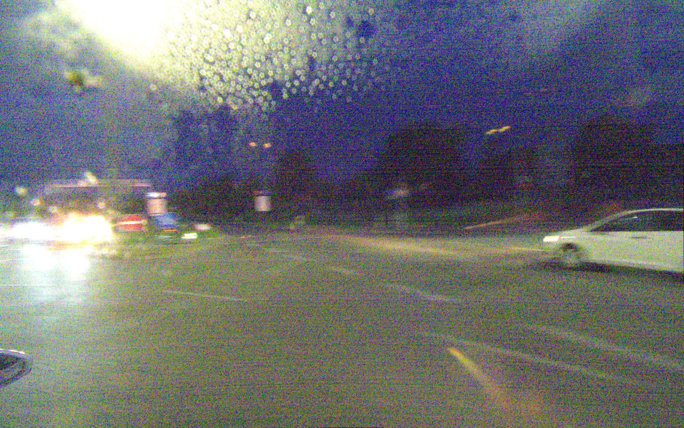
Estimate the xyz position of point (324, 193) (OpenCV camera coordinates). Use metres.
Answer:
(-2.71, -3.94, 52.57)

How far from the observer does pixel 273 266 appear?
986 cm

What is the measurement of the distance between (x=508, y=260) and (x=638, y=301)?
463 cm

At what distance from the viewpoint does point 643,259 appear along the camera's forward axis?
278 inches

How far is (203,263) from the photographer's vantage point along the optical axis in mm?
10642

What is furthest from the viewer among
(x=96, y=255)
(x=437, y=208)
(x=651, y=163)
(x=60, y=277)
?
(x=651, y=163)

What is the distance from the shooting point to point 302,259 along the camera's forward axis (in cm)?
1111

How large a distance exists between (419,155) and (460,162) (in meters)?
5.63

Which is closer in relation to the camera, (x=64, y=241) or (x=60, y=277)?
(x=60, y=277)

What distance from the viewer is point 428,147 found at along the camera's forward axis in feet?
125

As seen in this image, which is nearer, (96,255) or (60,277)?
(60,277)

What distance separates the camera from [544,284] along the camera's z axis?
679 cm

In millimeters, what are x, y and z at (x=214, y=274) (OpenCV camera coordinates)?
(-3170, 1294, 8701)

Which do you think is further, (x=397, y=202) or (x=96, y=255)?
(x=397, y=202)

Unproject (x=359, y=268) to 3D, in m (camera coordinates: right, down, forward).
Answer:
(0.45, 1.22, 9.23)

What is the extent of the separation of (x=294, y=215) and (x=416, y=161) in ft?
56.7

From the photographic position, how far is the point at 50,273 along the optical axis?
9363mm

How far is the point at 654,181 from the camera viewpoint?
44961mm

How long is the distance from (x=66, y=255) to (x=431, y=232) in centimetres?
1867

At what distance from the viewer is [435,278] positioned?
303 inches

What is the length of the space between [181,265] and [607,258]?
11.0 meters

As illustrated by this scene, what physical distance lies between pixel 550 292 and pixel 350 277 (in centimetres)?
396

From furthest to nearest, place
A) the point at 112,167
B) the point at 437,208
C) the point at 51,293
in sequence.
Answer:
the point at 437,208 > the point at 112,167 > the point at 51,293
